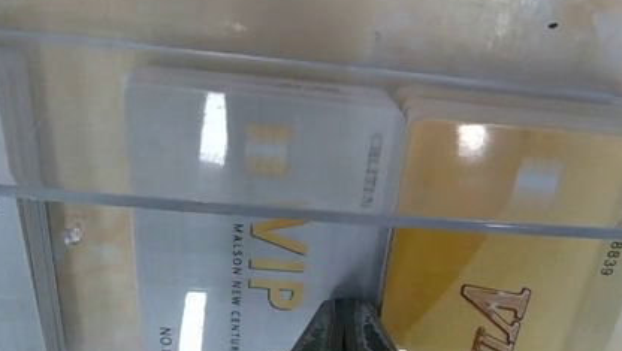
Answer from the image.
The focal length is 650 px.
As for the point at (479, 272) and the point at (115, 256), the farther away is the point at (115, 256).
Looking through the camera, the point at (325, 323) is about 121 millimeters away.
The Euclidean distance from the point at (68, 94) to the point at (115, 256) measures 41 millimeters.
As far as I can tell, the point at (576, 39) is 135 millimeters from the camera.
Along the camera's viewing axis, the point at (68, 94) is 140 millimeters out.
The camera is separated from the point at (618, 72) by 137 millimeters.
The actual distance between the point at (479, 272) and the point at (293, 151) is close to 46 millimeters.
